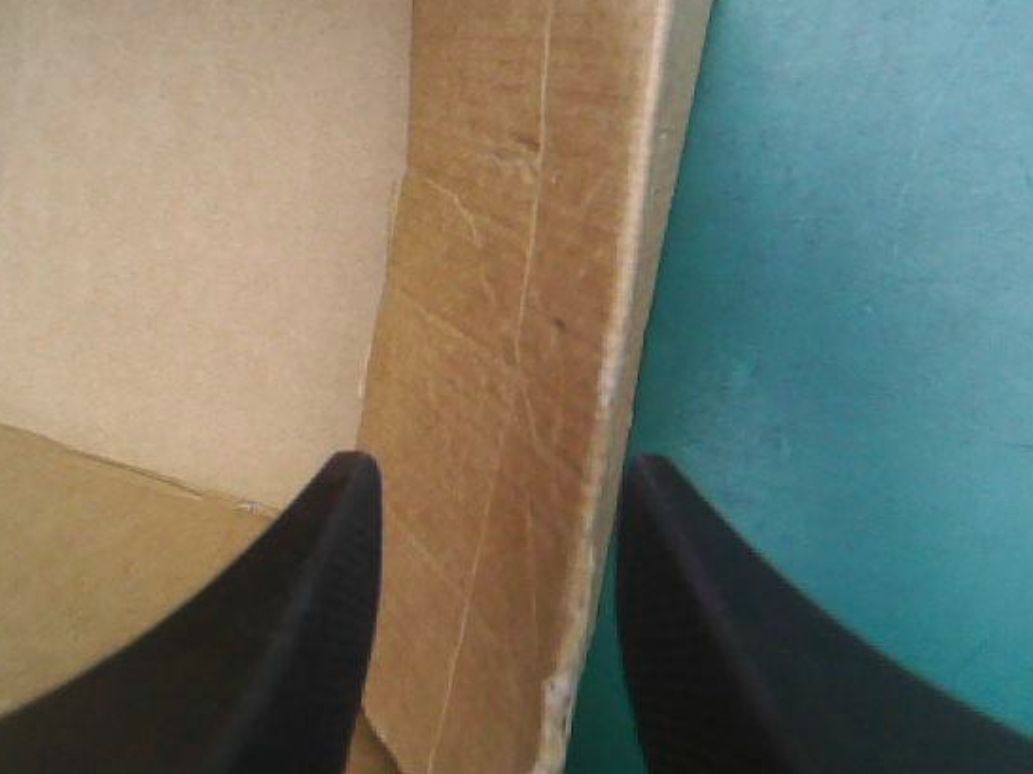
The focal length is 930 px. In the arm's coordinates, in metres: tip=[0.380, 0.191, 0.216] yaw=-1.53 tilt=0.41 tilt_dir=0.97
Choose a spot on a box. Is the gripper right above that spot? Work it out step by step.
Box: at (252, 201)
Where the gripper would land: (661, 342)
Gap right in the picture ~ -0.122 m
Gap up in the picture ~ 0.034 m
Picture right, in the arm's axes = (cos(yaw), sin(yaw)) = (cos(-1.53), sin(-1.53)) = (0.041, -0.999)
Picture up, in the arm's axes = (-sin(yaw), cos(yaw)) = (0.999, 0.041)
Move = gap right * picture right + gap up * picture up = -0.122 * (0.041, -0.999) + 0.034 * (0.999, 0.041) = (0.029, 0.123) m
Goal = tip + move = (0.380, 0.191) + (0.029, 0.123) = (0.409, 0.314) m
Length of the move = sqrt(0.029**2 + 0.123**2) = 0.126 m
Lined up (within 0.02 m)? 0.126 >= 0.02, so no
